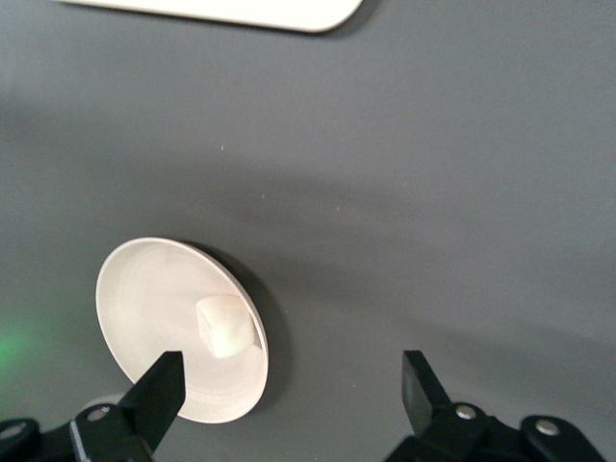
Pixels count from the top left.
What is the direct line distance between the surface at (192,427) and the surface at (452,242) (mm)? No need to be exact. 362mm
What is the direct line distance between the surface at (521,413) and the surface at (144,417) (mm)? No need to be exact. 284mm
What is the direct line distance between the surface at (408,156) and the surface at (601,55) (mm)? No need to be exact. 117mm
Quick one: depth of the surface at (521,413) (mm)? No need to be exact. 285mm
